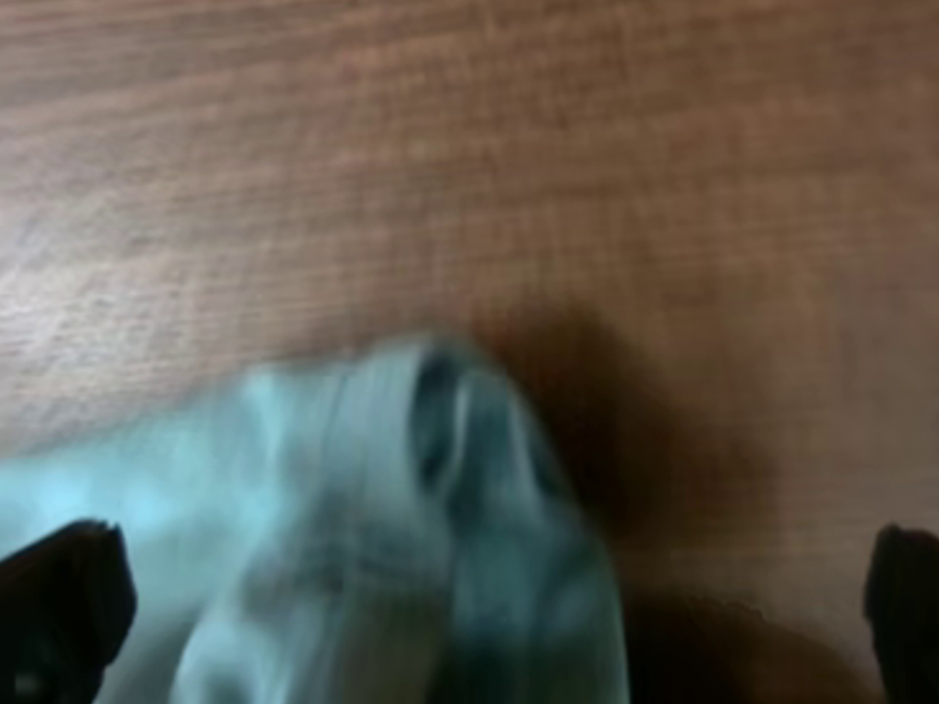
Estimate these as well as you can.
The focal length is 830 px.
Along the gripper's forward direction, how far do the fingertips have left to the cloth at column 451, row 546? 2.5 centimetres
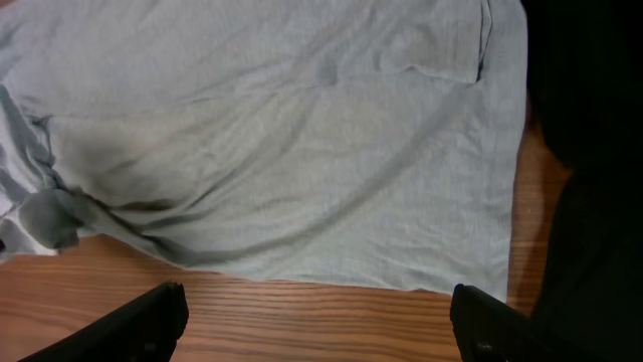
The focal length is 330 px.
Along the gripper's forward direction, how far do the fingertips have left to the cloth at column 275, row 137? 20.0 centimetres
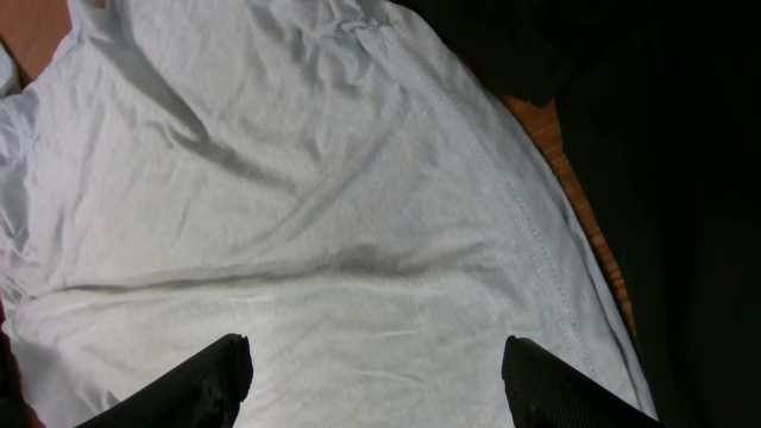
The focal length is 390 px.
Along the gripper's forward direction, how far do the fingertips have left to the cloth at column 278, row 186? 16.9 centimetres
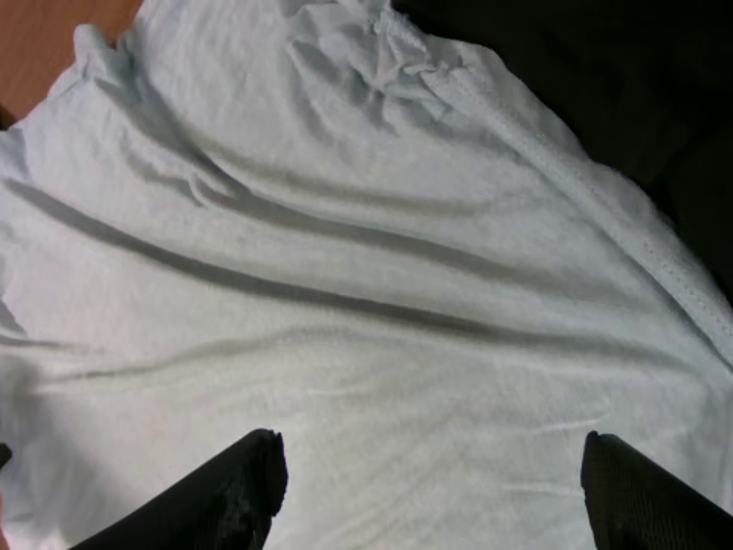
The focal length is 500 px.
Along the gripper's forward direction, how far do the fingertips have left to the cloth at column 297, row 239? 17.9 centimetres
